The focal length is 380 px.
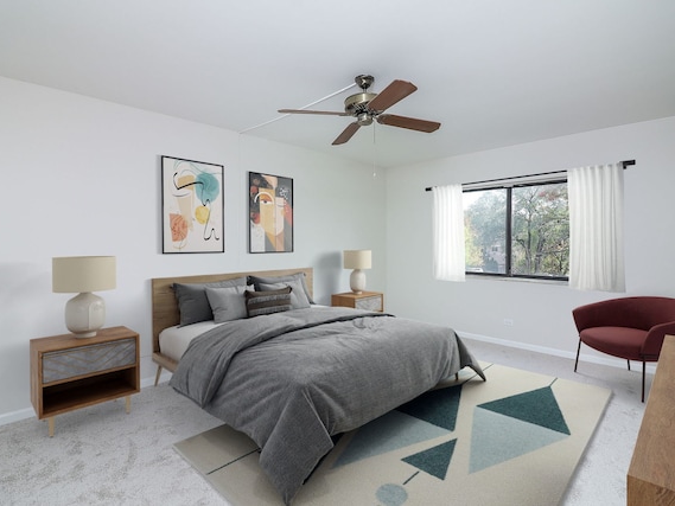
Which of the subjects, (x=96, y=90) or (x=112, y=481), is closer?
(x=112, y=481)

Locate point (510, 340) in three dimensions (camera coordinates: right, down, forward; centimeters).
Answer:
(216, 109, 462)

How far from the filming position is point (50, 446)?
2535 millimetres

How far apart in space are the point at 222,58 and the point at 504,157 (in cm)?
351

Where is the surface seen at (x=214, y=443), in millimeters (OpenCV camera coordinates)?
(-792, 1233, 2478)

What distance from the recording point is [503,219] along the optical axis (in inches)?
189

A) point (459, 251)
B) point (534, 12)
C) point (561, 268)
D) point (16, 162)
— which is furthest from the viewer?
point (459, 251)

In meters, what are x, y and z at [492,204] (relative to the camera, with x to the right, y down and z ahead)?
(2.05, -0.64, 4.90)

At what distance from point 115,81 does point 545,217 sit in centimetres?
450

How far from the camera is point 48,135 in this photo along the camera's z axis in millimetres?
3041

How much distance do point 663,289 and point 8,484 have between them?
5.22 m

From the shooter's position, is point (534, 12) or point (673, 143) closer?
point (534, 12)

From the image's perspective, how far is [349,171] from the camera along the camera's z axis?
539 centimetres

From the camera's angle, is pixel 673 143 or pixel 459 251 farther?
pixel 459 251

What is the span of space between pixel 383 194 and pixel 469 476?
4447 mm

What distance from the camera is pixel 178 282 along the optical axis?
12.2ft

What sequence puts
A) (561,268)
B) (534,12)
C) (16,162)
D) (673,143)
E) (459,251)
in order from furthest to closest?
(459,251)
(561,268)
(673,143)
(16,162)
(534,12)

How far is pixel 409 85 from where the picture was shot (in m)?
2.14

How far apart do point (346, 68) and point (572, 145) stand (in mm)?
2914

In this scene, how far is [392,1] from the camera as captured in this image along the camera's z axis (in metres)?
1.92

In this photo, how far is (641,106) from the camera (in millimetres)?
3210

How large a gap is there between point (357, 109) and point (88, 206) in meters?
2.37

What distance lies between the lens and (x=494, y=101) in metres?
3.16
